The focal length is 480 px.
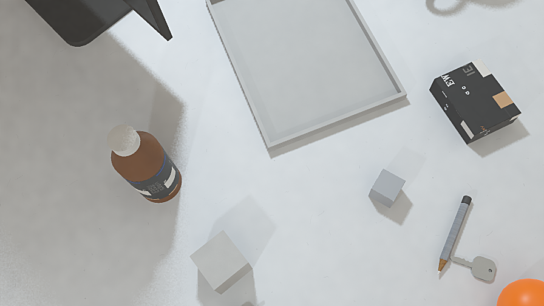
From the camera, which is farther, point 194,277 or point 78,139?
point 78,139

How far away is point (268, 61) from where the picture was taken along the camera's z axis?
67.1 cm

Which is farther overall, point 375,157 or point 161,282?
point 375,157

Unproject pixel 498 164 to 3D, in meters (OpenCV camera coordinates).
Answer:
(0.280, 0.014, 0.597)

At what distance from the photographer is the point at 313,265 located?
0.57 m

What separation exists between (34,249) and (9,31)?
34.2 centimetres

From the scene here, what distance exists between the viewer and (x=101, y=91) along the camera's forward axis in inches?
26.49

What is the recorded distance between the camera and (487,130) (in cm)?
58.9

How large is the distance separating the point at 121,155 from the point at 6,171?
0.813 feet

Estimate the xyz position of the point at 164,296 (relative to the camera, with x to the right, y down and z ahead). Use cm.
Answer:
(-12.6, 16.8, 56.4)

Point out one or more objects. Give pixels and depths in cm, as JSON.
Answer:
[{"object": "pencil", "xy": [454, 232], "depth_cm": 56.1}, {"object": "box", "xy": [474, 101], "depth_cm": 59.8}, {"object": "cube", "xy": [221, 262], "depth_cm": 52.8}, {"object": "bottle", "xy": [144, 163], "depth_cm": 50.9}]

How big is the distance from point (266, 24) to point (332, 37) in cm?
9.7

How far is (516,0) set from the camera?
0.69 metres

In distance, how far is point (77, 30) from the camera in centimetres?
70.3

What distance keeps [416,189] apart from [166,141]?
0.33 meters

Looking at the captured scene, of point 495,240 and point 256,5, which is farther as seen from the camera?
point 256,5

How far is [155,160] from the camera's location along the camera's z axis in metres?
0.52

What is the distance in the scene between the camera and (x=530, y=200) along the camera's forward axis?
1.896ft
